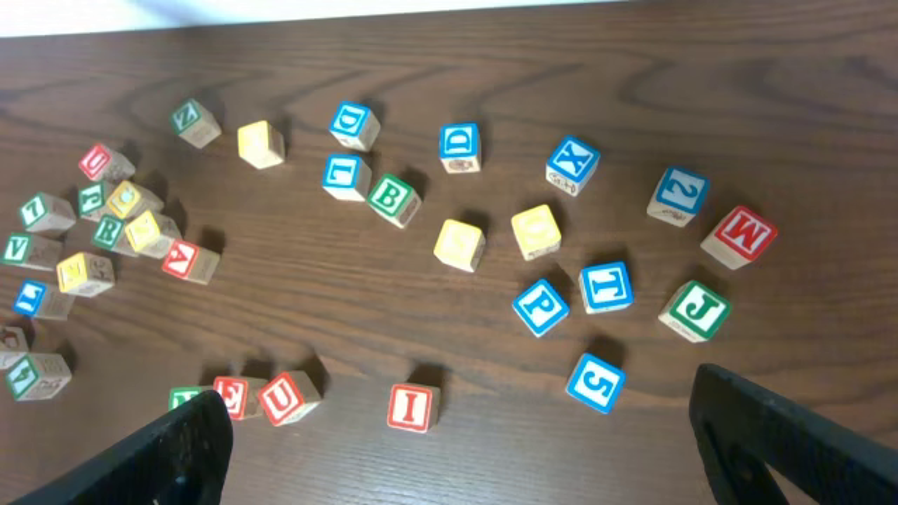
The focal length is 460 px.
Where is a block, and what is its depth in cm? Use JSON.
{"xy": [693, 314], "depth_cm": 30.3}
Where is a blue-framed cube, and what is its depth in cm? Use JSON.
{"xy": [540, 307], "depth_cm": 32.4}
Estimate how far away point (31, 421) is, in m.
0.426
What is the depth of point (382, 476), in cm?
34.8
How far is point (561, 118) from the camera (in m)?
0.389
